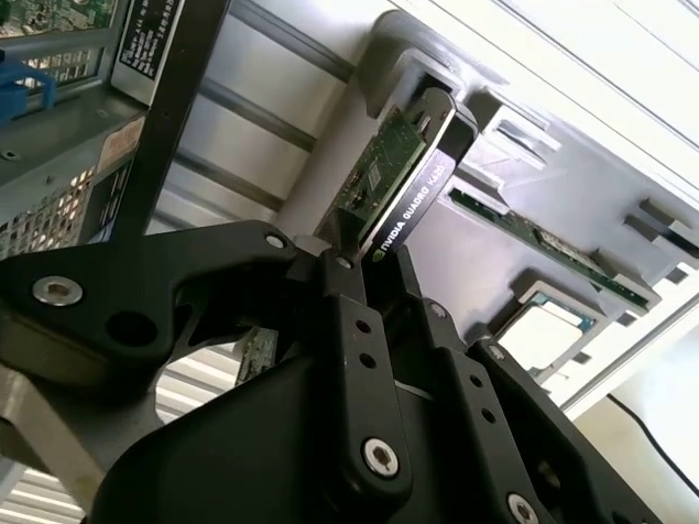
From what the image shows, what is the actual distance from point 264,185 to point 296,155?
2.4cm

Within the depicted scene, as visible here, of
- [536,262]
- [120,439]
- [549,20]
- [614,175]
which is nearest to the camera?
[120,439]

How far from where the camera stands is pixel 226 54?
7.89 inches

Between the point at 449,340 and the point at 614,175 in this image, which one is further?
the point at 614,175

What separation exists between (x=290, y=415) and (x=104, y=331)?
0.102 ft

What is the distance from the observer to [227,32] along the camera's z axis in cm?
19.6

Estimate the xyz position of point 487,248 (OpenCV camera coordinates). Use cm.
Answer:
(7.8, -0.8, 24.7)

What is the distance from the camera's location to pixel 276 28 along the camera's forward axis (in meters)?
0.195

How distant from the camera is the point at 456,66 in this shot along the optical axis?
201 millimetres

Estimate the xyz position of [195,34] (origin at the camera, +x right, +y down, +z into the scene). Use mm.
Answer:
(-65, -96, 181)

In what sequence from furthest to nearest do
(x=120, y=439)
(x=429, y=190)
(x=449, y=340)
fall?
(x=429, y=190)
(x=449, y=340)
(x=120, y=439)

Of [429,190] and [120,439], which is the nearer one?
[120,439]

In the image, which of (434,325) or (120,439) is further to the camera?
(434,325)

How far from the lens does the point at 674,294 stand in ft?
0.895

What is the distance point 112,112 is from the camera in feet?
0.573

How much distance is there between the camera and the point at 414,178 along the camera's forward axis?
129mm

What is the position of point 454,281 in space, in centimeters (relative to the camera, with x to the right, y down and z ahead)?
(6.2, 1.1, 25.9)

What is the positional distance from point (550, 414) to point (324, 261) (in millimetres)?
65

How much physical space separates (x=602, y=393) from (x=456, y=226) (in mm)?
191

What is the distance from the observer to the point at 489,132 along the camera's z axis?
0.624 feet

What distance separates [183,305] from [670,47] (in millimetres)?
240

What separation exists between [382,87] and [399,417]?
5.61 inches

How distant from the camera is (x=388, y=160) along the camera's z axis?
0.470 ft
